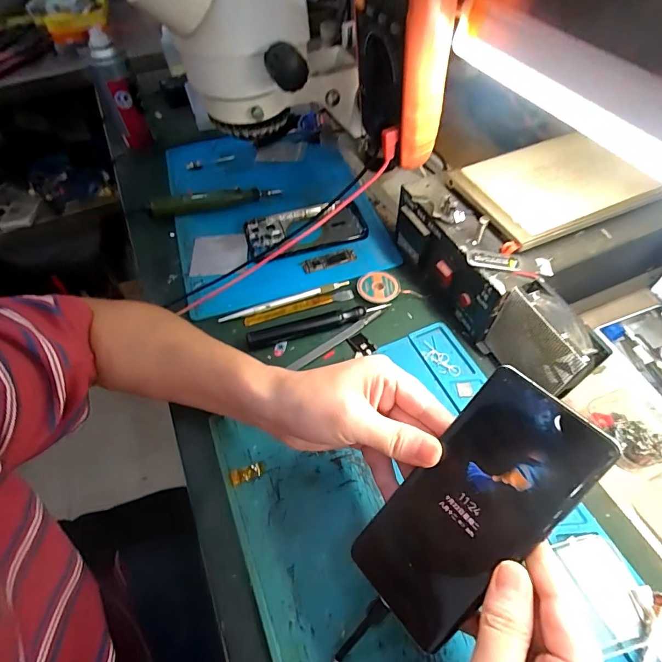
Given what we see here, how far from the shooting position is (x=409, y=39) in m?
0.260

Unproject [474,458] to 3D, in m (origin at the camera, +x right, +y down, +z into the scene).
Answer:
(0.084, 0.074, 0.232)

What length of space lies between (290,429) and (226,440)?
11.0 centimetres

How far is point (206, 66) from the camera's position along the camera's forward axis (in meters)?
0.360

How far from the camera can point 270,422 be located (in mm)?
281

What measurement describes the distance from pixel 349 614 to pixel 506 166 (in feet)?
1.342

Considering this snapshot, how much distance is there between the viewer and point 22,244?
4.365ft

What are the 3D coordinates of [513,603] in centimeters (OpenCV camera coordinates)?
(9.0, 13.5, 19.7)

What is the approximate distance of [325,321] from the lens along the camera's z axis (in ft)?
1.348

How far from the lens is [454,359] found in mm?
386

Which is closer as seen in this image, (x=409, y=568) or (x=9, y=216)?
(x=409, y=568)

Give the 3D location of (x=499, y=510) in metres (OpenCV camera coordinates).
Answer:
(0.093, 0.099, 0.220)

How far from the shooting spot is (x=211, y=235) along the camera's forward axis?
501 millimetres

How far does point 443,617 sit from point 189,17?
0.482 metres

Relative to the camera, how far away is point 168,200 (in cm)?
52.4

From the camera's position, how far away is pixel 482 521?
223mm

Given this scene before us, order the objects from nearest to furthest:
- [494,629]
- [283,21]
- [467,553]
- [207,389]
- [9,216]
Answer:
[494,629] → [467,553] → [207,389] → [283,21] → [9,216]

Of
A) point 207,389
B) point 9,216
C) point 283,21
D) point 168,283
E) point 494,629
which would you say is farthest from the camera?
point 9,216

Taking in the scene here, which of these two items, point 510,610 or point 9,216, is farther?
point 9,216

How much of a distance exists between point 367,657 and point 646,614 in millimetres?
186

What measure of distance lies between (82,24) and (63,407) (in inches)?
32.11

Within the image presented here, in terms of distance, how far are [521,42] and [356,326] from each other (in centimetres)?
25.9

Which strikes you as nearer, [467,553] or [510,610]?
[510,610]
